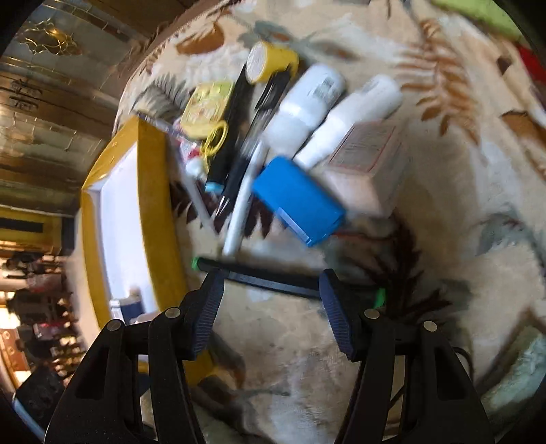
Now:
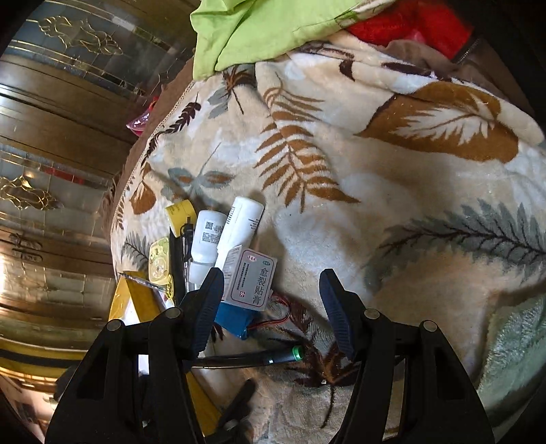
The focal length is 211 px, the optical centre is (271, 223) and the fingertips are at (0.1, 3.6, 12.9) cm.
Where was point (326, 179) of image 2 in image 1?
[477, 124]
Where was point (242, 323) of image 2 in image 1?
[330, 222]
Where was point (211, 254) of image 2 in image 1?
[317, 116]
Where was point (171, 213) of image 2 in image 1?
[269, 47]
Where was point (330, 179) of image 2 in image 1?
[477, 128]
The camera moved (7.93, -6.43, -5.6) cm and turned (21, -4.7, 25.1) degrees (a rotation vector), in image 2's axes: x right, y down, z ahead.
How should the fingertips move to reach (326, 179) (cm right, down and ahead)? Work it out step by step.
Same point in image 1: (477, 124)
Lens distortion: too large to triangulate
Estimated depth ~ 16.6 cm
Right of the camera ~ 4.5 cm
Down from the camera ~ -3.6 cm
Offset = (right, down, depth) - fingertips = (4.5, -3.6, 16.6) - (0.1, 3.6, 12.9) = (4.4, -7.2, 3.7) cm
Is that point where the fingertips would close? no
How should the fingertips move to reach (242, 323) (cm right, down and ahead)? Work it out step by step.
Same point in image 1: (330, 222)
Lens distortion: small
Without the rotation = (330, 222) rotated by (-21, 4.7, -25.1) degrees = (363, 269)
Disparity in x = 363 - 242 = 121 px
Pixels from centre = 363 - 271 = 92 px
Depth = (focal length * move right - pixels from centre * move ahead) / disparity = (211 * 7.93 - 92 * (-5.6)) / 121 = (1673.23 - (-515.2)) / 121 = 2188.43 / 121 = 18.1 cm
Right of the camera ~ -2.7 cm
Down from the camera ~ 9.5 cm
Offset = (right, down, depth) - fingertips = (-2.7, 9.5, 18.1) - (0.1, 3.6, 12.9) = (-2.8, 5.9, 5.2) cm
Is that point where the fingertips would close? no
